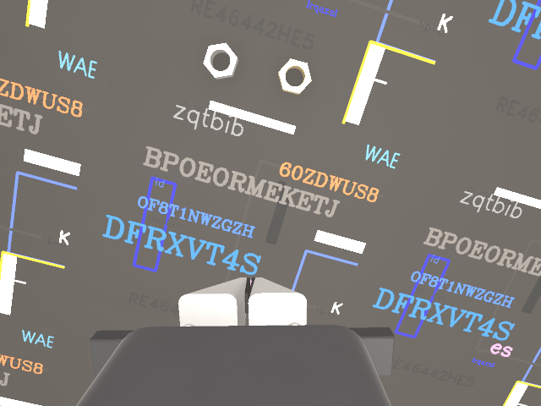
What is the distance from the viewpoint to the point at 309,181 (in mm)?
203

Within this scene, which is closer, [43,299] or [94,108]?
[94,108]

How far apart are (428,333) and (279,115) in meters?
0.180

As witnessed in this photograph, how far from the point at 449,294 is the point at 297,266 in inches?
4.12

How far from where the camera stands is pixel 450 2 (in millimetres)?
181

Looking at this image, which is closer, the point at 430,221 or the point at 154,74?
the point at 154,74

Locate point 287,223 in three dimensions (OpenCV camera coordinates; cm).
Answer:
(1.1, 1.3, 21.0)

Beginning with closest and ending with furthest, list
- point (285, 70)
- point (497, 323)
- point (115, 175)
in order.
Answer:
point (285, 70)
point (115, 175)
point (497, 323)

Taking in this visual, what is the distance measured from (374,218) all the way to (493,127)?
0.285 feet

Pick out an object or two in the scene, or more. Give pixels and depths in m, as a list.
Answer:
- nut (213, 52): 0.178 m

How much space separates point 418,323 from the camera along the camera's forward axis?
0.229 metres

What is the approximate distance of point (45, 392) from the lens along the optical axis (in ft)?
0.780

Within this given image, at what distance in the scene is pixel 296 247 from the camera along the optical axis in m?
0.214

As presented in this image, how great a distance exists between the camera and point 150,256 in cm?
21.4

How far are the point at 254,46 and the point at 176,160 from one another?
79mm

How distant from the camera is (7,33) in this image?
0.181 meters

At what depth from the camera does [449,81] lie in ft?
0.625

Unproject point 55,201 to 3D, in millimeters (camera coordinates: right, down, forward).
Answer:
(-132, -1, 204)
